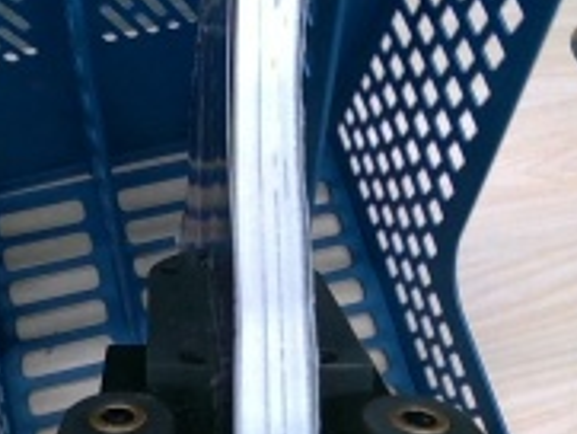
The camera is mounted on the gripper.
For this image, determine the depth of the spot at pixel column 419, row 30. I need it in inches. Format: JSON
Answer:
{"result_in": 14.3}
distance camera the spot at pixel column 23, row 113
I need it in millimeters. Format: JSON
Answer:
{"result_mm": 375}
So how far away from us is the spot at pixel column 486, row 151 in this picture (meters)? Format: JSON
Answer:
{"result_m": 0.325}
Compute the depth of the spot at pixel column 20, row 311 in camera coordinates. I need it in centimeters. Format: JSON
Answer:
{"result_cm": 41.5}
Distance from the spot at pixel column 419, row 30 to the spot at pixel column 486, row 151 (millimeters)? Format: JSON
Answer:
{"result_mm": 77}
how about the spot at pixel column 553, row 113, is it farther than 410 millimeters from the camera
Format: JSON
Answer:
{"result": true}
